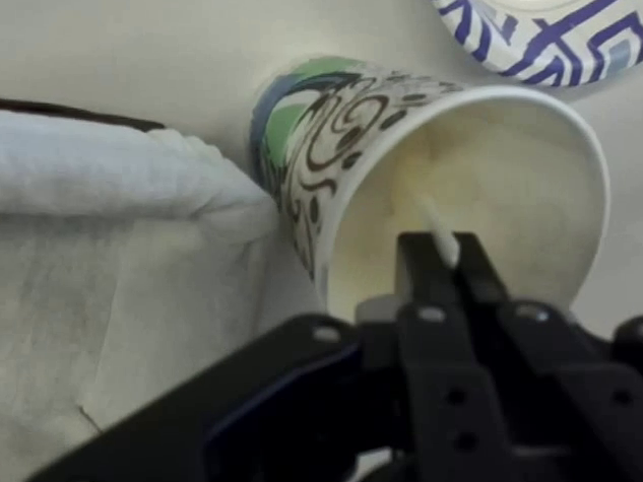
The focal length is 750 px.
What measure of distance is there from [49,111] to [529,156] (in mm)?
155

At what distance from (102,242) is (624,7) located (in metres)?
0.222

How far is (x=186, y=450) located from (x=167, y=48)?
188mm

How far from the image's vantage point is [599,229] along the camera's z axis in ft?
0.695

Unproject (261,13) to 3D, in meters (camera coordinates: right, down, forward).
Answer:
(-0.022, -0.081, 0.263)

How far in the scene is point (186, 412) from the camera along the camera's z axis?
10.4 cm

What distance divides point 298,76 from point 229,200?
0.082 metres

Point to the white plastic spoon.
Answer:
[441,228]

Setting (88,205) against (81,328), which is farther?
(81,328)

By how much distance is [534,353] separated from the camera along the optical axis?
121 millimetres

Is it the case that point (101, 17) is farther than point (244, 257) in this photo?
Yes

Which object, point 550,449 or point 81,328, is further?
point 81,328

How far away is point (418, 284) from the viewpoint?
5.81 inches

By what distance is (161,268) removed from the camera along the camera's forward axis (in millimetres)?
246

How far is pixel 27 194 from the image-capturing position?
0.172 metres

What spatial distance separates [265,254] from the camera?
204mm

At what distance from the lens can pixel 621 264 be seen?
39.2 centimetres

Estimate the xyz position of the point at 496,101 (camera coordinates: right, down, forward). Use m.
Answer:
(0.045, -0.036, 0.192)
